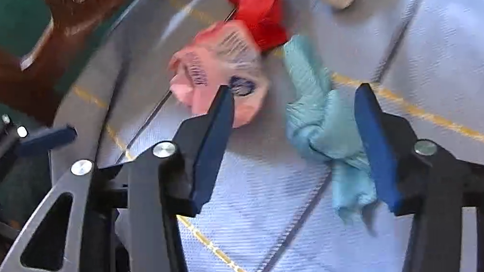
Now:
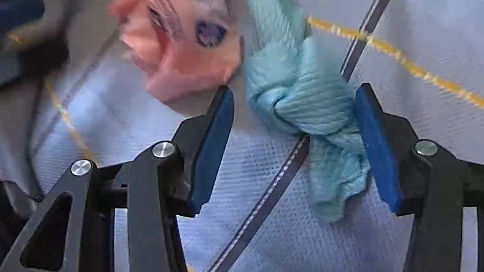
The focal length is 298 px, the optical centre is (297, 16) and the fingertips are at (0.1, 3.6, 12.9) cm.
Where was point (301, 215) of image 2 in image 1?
[330, 222]
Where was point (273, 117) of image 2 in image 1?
[308, 149]
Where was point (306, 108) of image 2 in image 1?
[331, 139]
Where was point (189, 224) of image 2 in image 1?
[242, 235]
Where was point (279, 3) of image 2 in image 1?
[310, 65]
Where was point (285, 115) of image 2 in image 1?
[316, 146]
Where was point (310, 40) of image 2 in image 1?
[334, 91]
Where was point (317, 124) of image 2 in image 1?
[339, 150]
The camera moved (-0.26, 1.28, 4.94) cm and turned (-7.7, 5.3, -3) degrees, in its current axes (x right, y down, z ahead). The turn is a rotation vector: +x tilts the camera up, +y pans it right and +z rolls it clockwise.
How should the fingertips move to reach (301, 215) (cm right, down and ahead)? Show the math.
Same point in image 1: (330, 222)
Lens distortion: too large to triangulate
Estimated depth ≈ 11.3 cm
Right of the camera ≈ 0.2 cm
Down from the camera ≈ 9.0 cm
Offset = (right, down, depth) − fingertips = (0.2, 9.0, 11.3) − (0.1, 3.6, 12.9) = (0.1, 5.4, -1.6) cm
Between the fingers? no
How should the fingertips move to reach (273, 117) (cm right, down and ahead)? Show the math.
Same point in image 1: (308, 149)
Lens distortion: too large to triangulate
Estimated depth ≈ 12.7 cm
Right of the camera ≈ -1.1 cm
Down from the camera ≈ 4.5 cm
Offset = (right, down, depth) − fingertips = (-1.1, 4.5, 12.7) − (0.1, 3.6, 12.9) = (-1.2, 0.9, -0.2) cm
Between the fingers? yes
